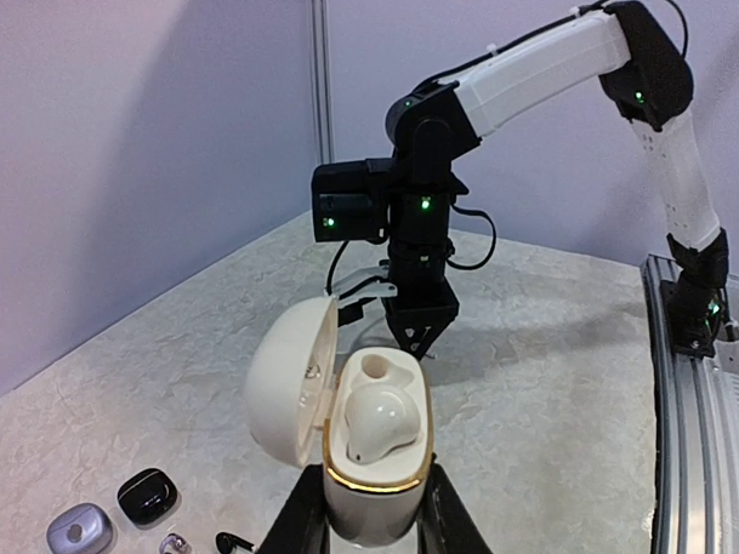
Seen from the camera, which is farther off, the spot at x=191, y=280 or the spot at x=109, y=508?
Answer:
the spot at x=191, y=280
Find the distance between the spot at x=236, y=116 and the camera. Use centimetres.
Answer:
69.2 centimeters
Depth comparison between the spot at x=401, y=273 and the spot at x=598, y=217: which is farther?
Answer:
the spot at x=598, y=217
